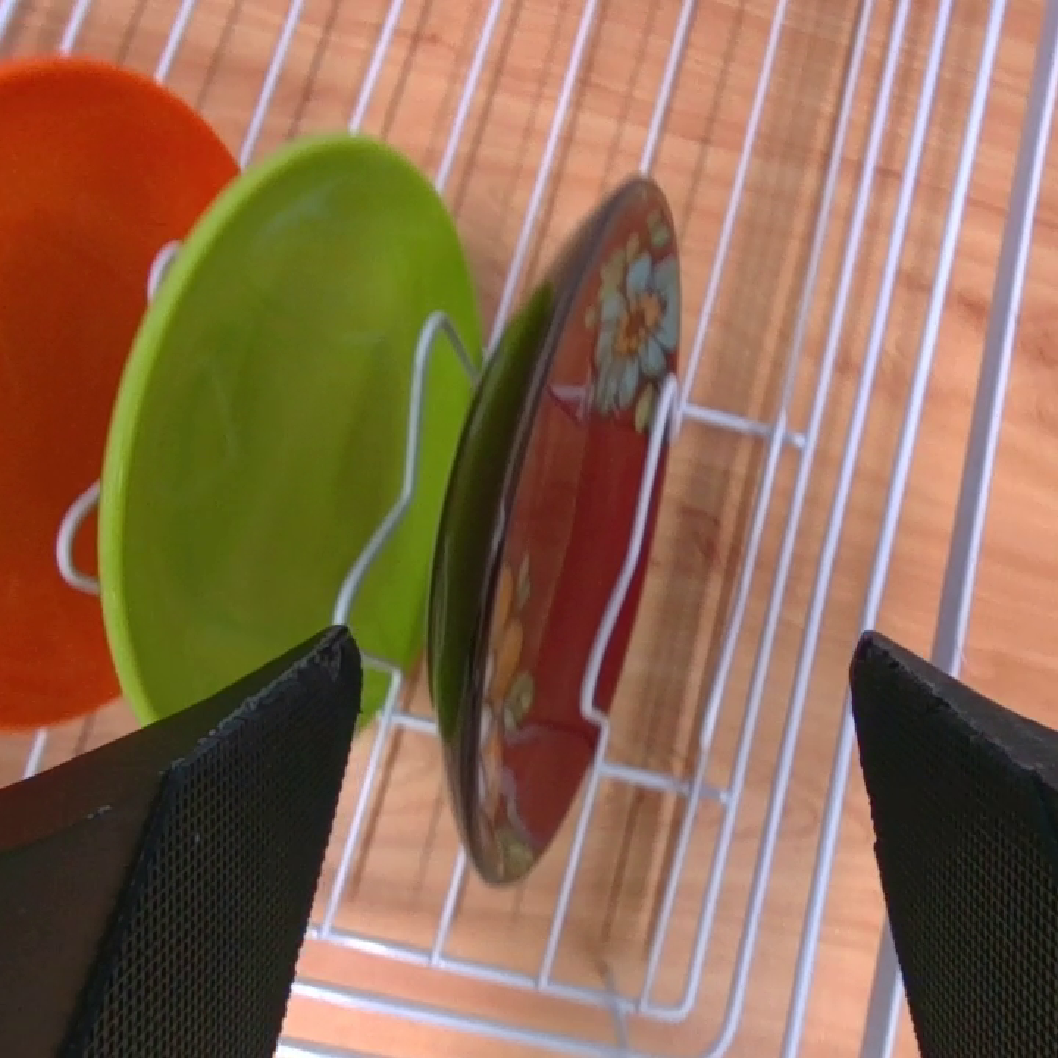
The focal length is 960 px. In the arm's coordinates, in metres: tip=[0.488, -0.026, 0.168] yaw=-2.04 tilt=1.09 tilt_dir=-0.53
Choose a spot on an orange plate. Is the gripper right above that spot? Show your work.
Orange plate: pixel (9, 203)
Going straight down, the gripper lands at: (546, 698)
Gap right in the picture ≈ -0.110 m
Gap up in the picture ≈ 0.085 m
Picture right, in the arm's axes = (cos(yaw), sin(yaw)) = (cos(-2.04), sin(-2.04)) = (-0.452, -0.892)
Picture up, in the arm's axes = (-sin(yaw), cos(yaw)) = (0.892, -0.452)
Move = gap right × picture right + gap up × picture up = -0.110 × (-0.452, -0.892) + 0.085 × (0.892, -0.452) = (0.126, 0.060) m
New position = tip + move = (0.488, -0.026) + (0.126, 0.060) = (0.614, 0.034) m
Length of the move = √(0.126² + 0.060²) = 0.140 m
Lined up (within 0.02 m)? 0.140 ≥ 0.02, so no
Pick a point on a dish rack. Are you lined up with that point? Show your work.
Dish rack: pixel (584, 964)
Going straight down, the gripper lands at: (546, 698)
Gap right in the picture ≈ 0.013 m
Gap up in the picture ≈ -0.079 m
Picture right, in the arm's axes = (cos(yaw), sin(yaw)) = (cos(-2.04), sin(-2.04)) = (-0.452, -0.892)
Picture up, in the arm's axes = (-sin(yaw), cos(yaw)) = (0.892, -0.452)
Move = gap right × picture right + gap up × picture up = 0.013 × (-0.452, -0.892) + (-0.079) × (0.892, -0.452) = (-0.076, 0.024) m
New position = tip + move = (0.488, -0.026) + (-0.076, 0.024) = (0.412, -0.002) m
Length of the move = √((-0.076)² + 0.024²) = 0.080 m
Lined up (within 0.02 m)? 0.080 ≥ 0.02, so no
